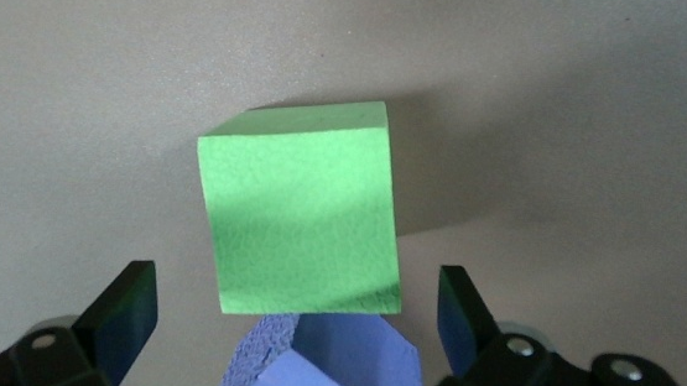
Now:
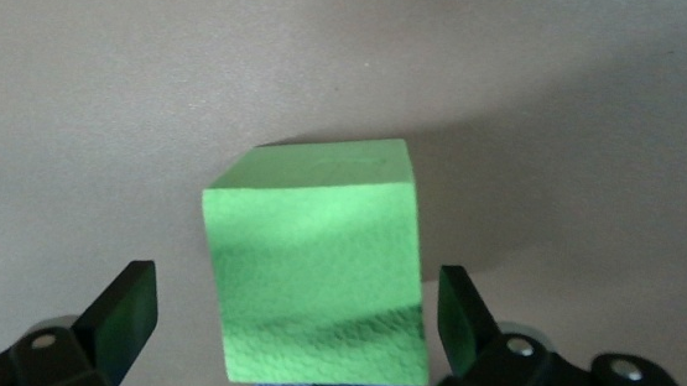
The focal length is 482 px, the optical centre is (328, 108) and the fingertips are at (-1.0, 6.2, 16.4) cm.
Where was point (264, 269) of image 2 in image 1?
[254, 211]
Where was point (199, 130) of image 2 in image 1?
[195, 95]
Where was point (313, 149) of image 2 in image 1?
[300, 109]
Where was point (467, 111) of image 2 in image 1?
[442, 76]
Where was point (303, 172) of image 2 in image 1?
[290, 124]
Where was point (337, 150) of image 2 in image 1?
[321, 109]
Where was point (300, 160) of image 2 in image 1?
[287, 116]
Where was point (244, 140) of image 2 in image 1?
[236, 104]
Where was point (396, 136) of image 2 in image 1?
[377, 99]
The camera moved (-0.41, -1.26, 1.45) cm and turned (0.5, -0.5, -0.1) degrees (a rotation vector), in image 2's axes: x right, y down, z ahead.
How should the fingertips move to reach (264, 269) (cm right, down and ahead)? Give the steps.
Match in image 1: (254, 211)
Lens distortion: small
Without the rotation = (254, 211) rotated by (-0.5, 0.5, 0.1) degrees = (258, 215)
Shift in y = 215 - 269 = -54 px
Pixels from centre = 215 - 108 = 107 px
Depth = (focal length · move down - pixels from centre · move ahead) / shift = (482 · (-1.26) - 107 · 1.45) / (-54) = (-607.32 - 155.15) / (-54) = -762.47 / (-54) = 14.1 cm
Right of the camera = (x - centre x) · depth / focal length = (264 - 328) · 14.1 / 482 = -1.9 cm
Down from the camera = (y - centre y) · depth / focal length = (269 - 108) · 14.1 / 482 = 4.7 cm
Offset = (right, down, depth) - fingertips = (-1.9, 4.7, 14.1) - (-1.0, 6.2, 16.4) = (-0.9, -1.5, -2.3) cm
Between the fingers? maybe
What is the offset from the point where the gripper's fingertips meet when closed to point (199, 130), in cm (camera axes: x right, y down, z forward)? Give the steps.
Match in image 1: (195, 95)
Lens distortion: small
Without the rotation = (195, 95) rotated by (-0.5, 0.5, 0.1) degrees = (200, 99)
Shift in y = 99 - 130 = -31 px
Pixels from centre = 99 - 108 = -9 px
Depth = (focal length · move down - pixels from centre · move ahead) / shift = (482 · (-1.26) - (-9) · 1.45) / (-31) = (-607.32 - (-13.05)) / (-31) = -594.27 / (-31) = 19.2 cm
Right of the camera = (x - centre x) · depth / focal length = (199 - 328) · 19.2 / 482 = -5.1 cm
Down from the camera = (y - centre y) · depth / focal length = (130 - 108) · 19.2 / 482 = 0.9 cm
Offset = (right, down, depth) - fingertips = (-5.1, 0.9, 19.2) - (-1.0, 6.2, 16.4) = (-4.1, -5.3, 2.8) cm
Between the fingers? no
